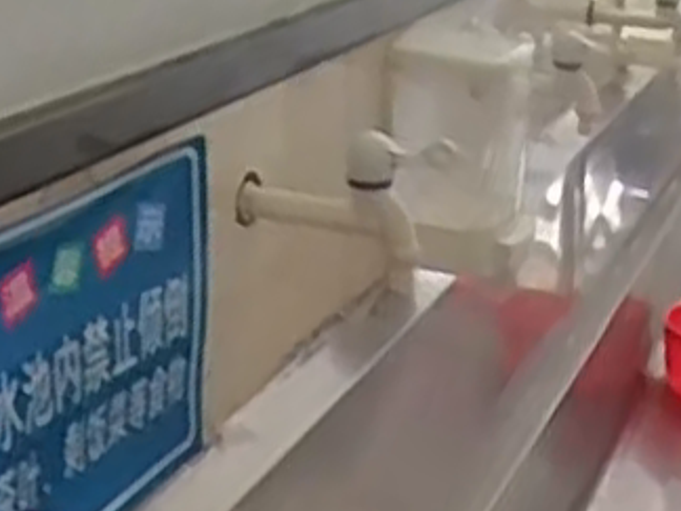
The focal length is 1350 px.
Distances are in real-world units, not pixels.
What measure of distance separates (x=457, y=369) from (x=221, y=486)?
858 mm

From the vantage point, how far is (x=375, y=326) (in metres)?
1.069

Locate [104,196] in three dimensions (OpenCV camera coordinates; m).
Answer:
(-0.122, -0.030, 0.694)

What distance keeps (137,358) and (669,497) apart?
1.238m

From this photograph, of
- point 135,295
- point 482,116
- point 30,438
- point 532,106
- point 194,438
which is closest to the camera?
point 30,438

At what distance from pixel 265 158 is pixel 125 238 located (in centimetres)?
39.0

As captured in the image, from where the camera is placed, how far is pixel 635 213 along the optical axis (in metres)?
2.592

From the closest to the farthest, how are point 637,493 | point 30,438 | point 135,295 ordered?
point 30,438, point 135,295, point 637,493

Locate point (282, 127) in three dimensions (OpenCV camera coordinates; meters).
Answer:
(-0.046, -0.103, 1.080)

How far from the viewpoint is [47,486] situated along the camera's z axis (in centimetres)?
68.9

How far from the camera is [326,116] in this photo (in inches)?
42.90

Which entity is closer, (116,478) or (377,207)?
(116,478)

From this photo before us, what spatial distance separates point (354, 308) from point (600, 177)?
1857mm

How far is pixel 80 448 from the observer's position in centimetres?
71.3

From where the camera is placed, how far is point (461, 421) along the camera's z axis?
1.725m

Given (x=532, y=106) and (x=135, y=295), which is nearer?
(x=135, y=295)

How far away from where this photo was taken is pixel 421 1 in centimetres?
119.7

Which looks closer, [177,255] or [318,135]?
[177,255]

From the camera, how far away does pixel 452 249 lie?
1.110 metres

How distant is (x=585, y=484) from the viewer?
188.8 cm

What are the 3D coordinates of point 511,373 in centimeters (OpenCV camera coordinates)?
(22.2, 15.2, 178.1)

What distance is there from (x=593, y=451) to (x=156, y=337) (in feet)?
4.111

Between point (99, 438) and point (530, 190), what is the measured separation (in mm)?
1116
